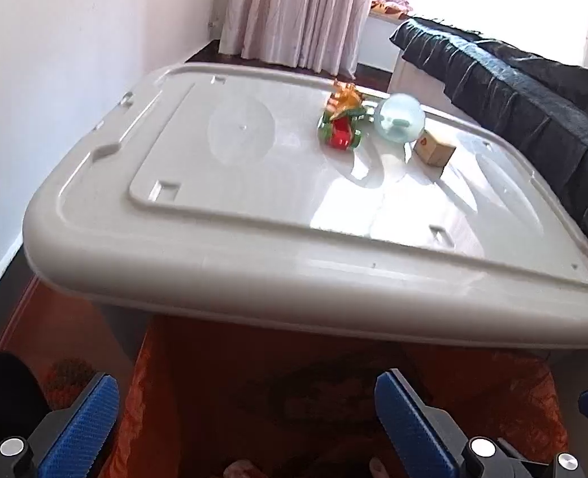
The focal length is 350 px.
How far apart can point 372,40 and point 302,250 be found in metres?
2.15

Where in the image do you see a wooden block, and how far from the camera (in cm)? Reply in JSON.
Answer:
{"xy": [432, 145], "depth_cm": 39.2}

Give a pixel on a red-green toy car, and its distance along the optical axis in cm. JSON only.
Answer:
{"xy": [339, 129], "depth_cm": 37.6}

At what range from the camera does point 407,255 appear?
25.4cm

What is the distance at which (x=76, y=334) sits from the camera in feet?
1.56

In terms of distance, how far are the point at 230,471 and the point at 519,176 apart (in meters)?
0.60

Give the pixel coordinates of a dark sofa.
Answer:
(586, 143)

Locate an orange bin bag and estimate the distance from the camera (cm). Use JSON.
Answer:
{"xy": [190, 396], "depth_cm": 26.6}

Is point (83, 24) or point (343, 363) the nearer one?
point (343, 363)

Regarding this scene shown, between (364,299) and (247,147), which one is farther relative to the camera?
(247,147)

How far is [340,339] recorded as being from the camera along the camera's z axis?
0.25 m

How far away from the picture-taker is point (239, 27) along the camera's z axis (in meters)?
1.74

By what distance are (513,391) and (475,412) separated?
46mm

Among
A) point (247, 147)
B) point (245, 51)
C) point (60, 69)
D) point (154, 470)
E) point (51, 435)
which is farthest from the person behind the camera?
point (245, 51)

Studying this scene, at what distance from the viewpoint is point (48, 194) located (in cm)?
21.1

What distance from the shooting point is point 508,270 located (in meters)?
0.27

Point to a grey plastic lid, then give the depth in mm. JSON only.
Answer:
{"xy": [302, 233], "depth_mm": 244}

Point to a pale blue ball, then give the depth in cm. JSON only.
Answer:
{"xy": [400, 120], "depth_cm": 38.9}

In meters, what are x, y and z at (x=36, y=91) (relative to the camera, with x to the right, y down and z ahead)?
(-0.456, -0.296, 0.470)

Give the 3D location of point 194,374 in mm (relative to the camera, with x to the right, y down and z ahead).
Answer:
(-79, 108, 256)

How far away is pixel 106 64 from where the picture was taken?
719 mm

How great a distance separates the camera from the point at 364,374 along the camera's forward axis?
27.1 cm

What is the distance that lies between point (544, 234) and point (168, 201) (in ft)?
1.38
